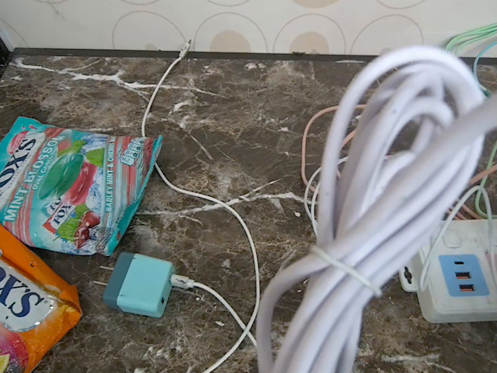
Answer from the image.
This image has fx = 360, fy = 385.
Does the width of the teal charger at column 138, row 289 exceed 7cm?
No
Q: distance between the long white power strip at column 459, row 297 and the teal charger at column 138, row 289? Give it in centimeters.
Estimated: 26cm.
